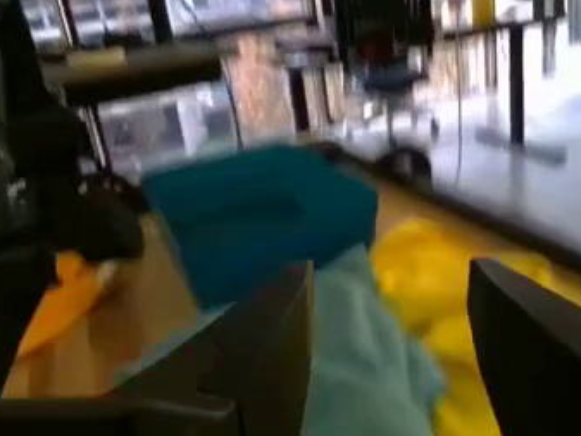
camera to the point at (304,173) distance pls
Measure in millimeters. 668 mm.
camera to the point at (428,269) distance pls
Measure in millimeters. 411 mm.
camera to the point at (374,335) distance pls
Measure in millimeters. 344 mm.
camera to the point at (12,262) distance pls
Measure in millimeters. 305 mm.
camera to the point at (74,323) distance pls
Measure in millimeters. 502 mm.
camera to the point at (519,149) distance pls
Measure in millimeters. 3273 mm.
